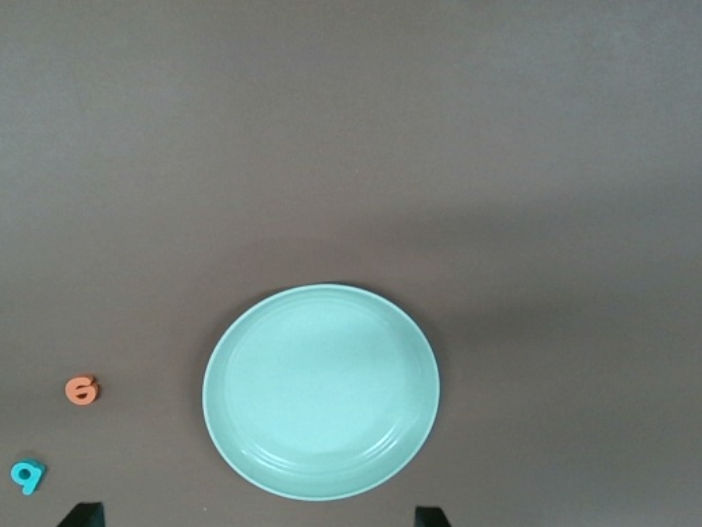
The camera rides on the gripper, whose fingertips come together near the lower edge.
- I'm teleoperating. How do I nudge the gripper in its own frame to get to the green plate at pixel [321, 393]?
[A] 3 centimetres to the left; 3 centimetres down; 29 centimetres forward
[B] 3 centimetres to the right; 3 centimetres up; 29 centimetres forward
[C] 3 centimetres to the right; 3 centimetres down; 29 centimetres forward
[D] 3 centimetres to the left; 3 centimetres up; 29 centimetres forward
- C
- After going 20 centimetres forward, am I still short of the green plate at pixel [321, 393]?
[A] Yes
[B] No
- A
